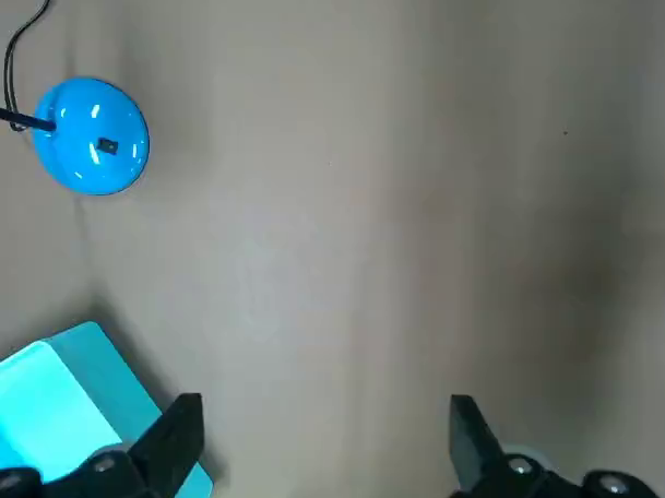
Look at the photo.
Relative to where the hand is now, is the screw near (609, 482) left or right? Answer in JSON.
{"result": "right"}
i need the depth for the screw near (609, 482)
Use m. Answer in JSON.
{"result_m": 0.090}
